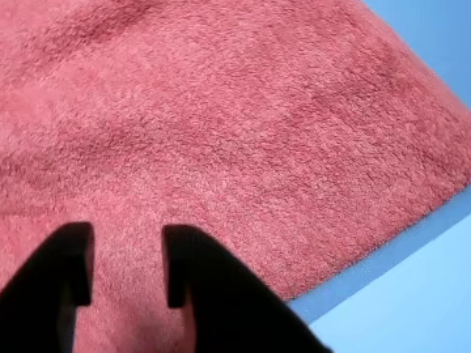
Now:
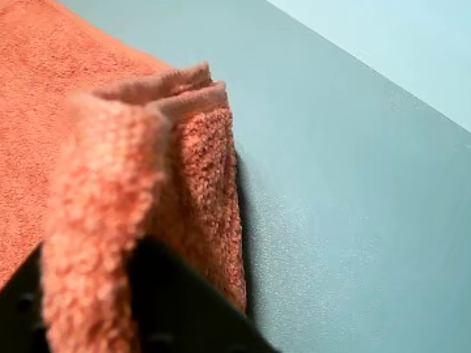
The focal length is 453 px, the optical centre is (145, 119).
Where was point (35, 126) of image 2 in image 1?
out of view
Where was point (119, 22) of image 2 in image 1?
out of view
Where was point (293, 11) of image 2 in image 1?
out of view
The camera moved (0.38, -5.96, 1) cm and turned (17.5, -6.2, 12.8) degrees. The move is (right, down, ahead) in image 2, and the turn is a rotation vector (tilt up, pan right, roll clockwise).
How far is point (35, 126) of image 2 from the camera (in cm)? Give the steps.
Same point in image 1: out of view, so can't triangulate
Estimated depth ≈ 25.7 cm
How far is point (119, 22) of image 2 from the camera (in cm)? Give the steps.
Same point in image 1: out of view, so can't triangulate
Estimated depth ≈ 27.6 cm
